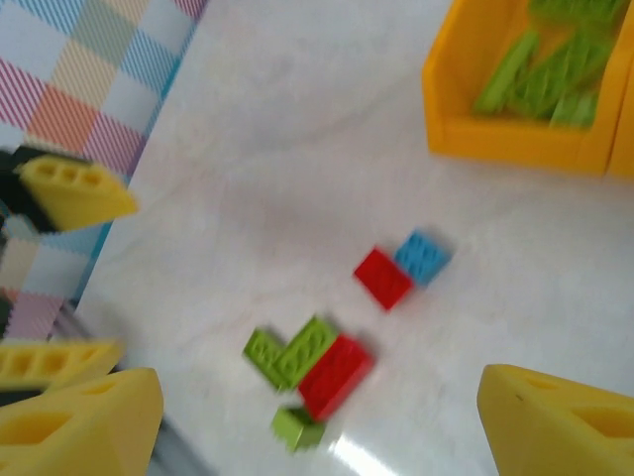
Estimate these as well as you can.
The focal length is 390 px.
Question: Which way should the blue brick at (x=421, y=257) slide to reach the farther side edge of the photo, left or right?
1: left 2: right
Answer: 1

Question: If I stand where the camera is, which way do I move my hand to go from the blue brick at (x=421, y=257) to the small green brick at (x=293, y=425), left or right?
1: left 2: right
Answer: 1

